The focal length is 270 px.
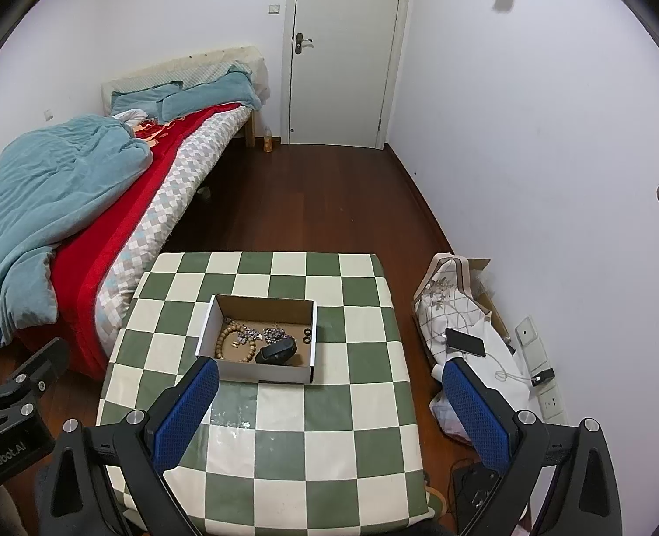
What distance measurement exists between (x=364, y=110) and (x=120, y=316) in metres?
2.316

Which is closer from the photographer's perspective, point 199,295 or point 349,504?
point 349,504

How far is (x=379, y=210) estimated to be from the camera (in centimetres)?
161.1

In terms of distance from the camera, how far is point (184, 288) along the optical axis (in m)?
0.528

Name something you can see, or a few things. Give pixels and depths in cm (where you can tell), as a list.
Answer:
- phone (465, 342): 76.4 cm
- shallow cardboard box (262, 372): 38.4 cm
- green-and-white checkered table (262, 444): 33.6 cm
- wooden bead bracelet (231, 346)

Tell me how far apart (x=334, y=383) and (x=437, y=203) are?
1.314 meters

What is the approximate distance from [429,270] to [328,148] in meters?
1.792

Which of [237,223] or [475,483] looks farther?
[237,223]

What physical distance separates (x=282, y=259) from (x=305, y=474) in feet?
1.465

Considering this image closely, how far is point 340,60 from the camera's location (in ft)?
5.624

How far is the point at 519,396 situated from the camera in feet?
1.888

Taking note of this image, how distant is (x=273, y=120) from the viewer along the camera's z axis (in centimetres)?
209.1

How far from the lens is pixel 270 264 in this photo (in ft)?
1.957

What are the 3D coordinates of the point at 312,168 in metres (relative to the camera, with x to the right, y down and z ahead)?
(-0.131, -0.749, 1.938)

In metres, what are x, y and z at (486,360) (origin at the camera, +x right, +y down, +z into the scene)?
(0.500, 0.287, 0.718)

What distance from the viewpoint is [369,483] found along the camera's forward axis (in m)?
0.304

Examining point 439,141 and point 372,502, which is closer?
point 372,502

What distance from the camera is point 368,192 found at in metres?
1.752
